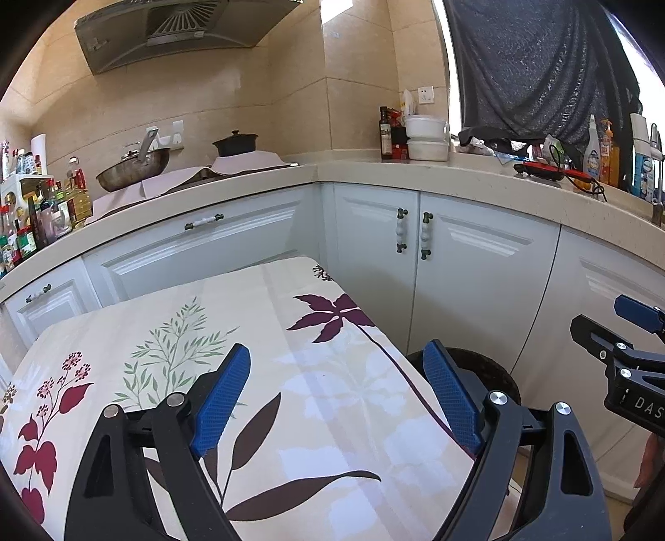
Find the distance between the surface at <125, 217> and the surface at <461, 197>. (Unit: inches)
31.3

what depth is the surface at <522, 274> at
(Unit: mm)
423

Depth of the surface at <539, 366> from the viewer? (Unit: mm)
426

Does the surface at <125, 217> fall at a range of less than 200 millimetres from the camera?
No.

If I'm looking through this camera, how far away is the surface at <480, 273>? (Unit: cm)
50.6

